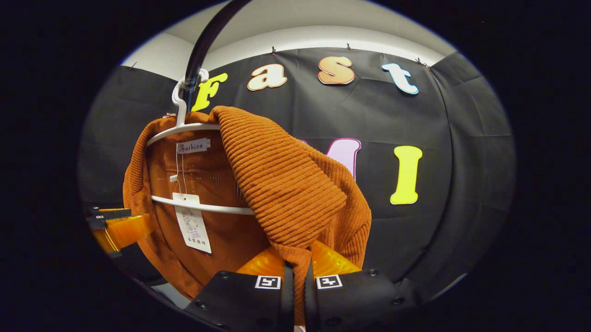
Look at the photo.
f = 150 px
> What's the camera's distance to the surface at [337, 68]?
Options: 105.6 centimetres | 58.8 centimetres
58.8 centimetres
> Estimate depth: the jacket seen at [286, 185].
Options: 39.5 centimetres | 14.8 centimetres | 9.1 centimetres | 24.2 centimetres
9.1 centimetres
> Is the surface at [282, 179] or is the surface at [214, 179] the farther one from the camera?
Options: the surface at [282, 179] | the surface at [214, 179]
the surface at [214, 179]
> Which is further into the scene, the surface at [268, 153] or the surface at [238, 67]?
Options: the surface at [238, 67] | the surface at [268, 153]
the surface at [238, 67]
> distance camera the surface at [176, 181]
Options: 13.7 centimetres | 7.0 centimetres
13.7 centimetres
> If you stretched a string from the jacket seen at [286, 185] straight to the surface at [204, 193], how long would it be?
Options: 5.8 centimetres | 10.8 centimetres
10.8 centimetres
> Taking depth into account, what's the distance between the surface at [282, 179] and the surface at [337, 68]?
Options: 266.4 centimetres | 122.2 centimetres | 82.7 centimetres | 180.4 centimetres
82.7 centimetres
> depth of the surface at [204, 193]
Options: 13.8 centimetres | 6.4 centimetres
13.8 centimetres
